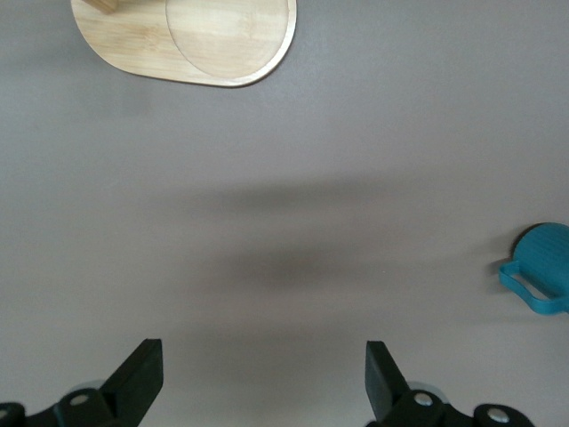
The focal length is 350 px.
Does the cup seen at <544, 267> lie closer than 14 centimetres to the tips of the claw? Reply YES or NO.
NO
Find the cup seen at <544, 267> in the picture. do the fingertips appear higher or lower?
lower
